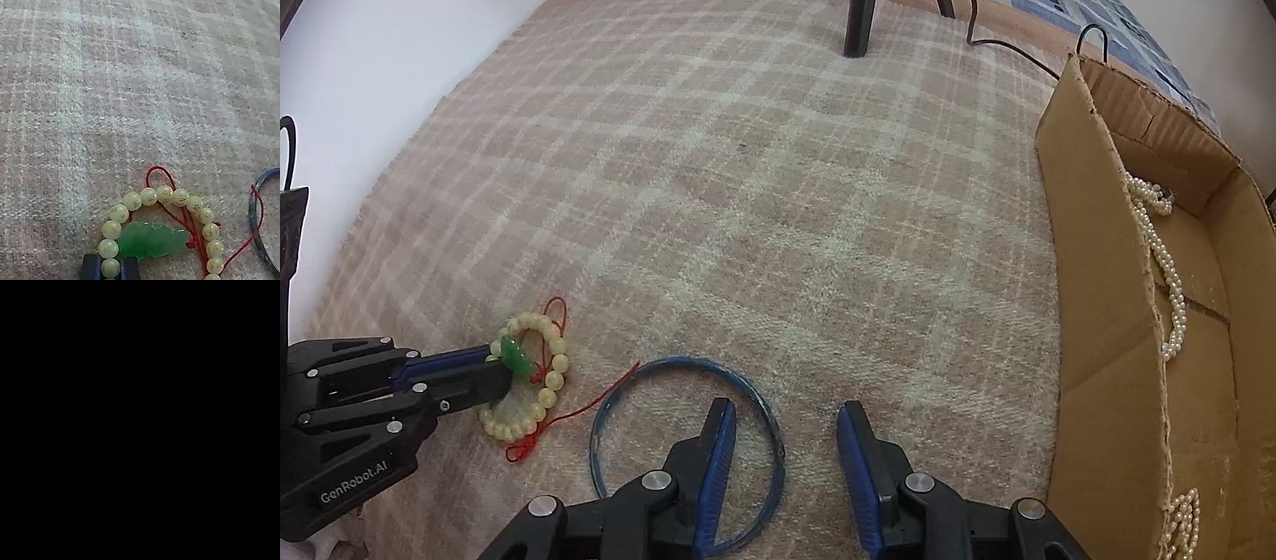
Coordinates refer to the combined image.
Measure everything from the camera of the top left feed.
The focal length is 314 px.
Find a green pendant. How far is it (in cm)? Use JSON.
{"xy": [155, 240], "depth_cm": 12.1}
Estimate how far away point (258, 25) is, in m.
0.232
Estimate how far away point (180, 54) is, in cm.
18.0
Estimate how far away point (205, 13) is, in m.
0.212
